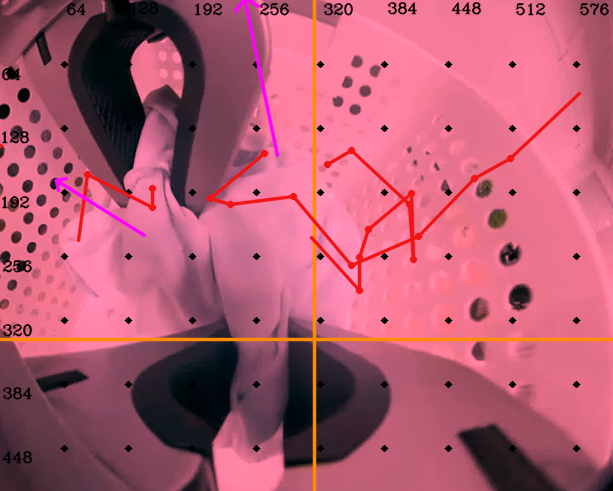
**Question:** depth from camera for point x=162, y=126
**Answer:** 5.5 centimeters.

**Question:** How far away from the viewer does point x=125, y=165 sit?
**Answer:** 5.1 centimeters.

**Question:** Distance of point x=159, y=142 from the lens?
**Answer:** 5.4 centimeters.

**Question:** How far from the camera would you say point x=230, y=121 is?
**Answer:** 4.5 centimeters.

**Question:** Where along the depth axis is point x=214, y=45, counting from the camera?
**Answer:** 2.7 centimeters.

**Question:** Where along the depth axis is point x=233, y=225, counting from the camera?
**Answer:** 9.1 centimeters.

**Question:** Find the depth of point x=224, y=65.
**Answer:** 3.2 centimeters.

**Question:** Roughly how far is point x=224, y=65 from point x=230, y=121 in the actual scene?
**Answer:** 1.6 centimeters.

